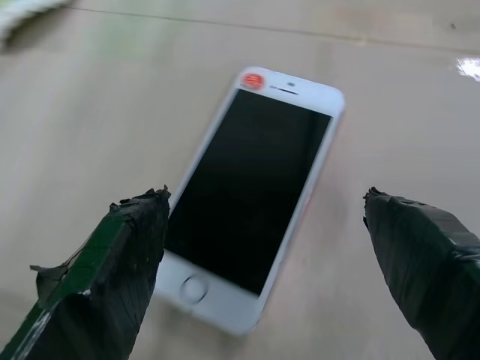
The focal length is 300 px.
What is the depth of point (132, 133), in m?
0.159
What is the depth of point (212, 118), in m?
0.155
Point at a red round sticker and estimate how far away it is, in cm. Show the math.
Location: (252, 80)
Opposite edges: (243, 81), (263, 81)
Span in the image = 263 - 243 = 20 px
Real span: about 1.1 cm
Distance from the camera = focal length * real span / span in the image = 300 * 1.1 / 20 = 16.5 cm
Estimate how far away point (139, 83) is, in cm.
17.3
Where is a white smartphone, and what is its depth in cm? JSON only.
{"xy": [208, 258], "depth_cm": 12.6}
